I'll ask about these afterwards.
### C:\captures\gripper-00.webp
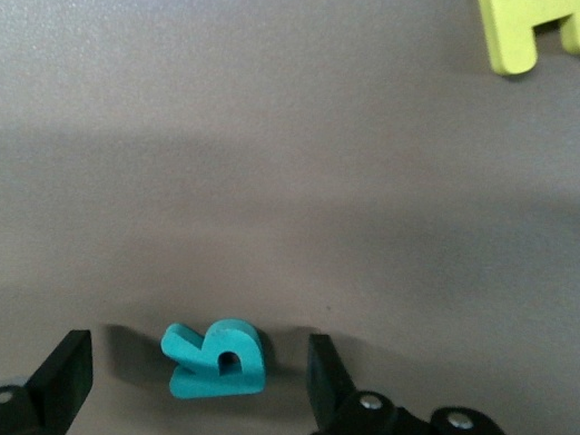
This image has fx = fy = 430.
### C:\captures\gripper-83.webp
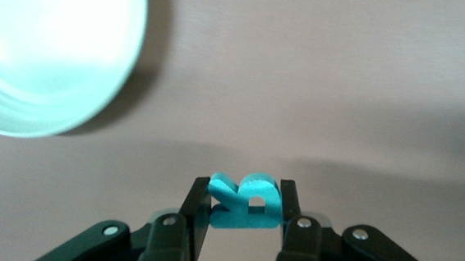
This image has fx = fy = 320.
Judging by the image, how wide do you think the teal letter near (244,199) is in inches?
about 1.1 inches
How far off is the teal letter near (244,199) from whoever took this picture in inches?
about 5.7 inches
